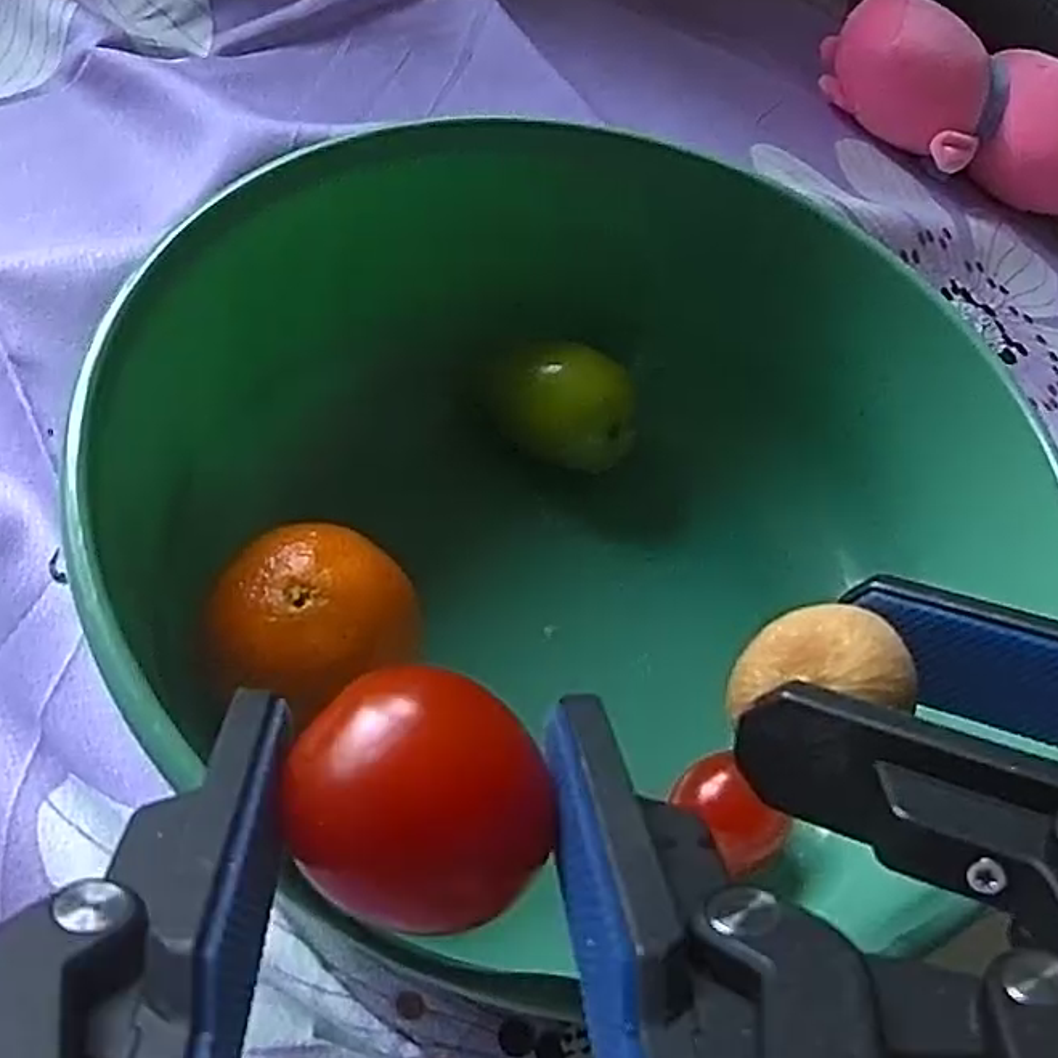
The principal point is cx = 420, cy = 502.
**What are the camera-frame x, y, z coordinates of the pink plush toy, in mm? The axes are x right, y up, z backward.**
(313, 177, -418)

